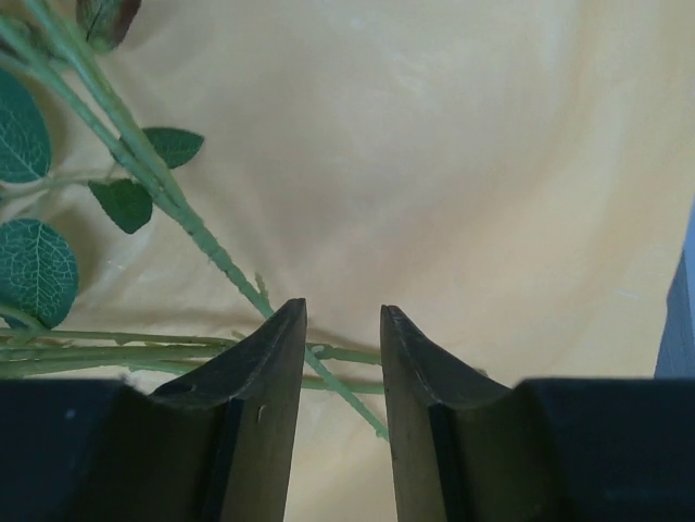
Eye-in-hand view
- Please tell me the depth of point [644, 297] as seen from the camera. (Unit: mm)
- roughly 302 mm
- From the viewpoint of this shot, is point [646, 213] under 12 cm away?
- no
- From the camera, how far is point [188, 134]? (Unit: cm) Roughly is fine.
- roughly 16 cm
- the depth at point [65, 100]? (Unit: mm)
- roughly 136 mm
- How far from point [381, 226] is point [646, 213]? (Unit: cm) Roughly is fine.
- roughly 19 cm
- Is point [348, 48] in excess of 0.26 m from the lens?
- no
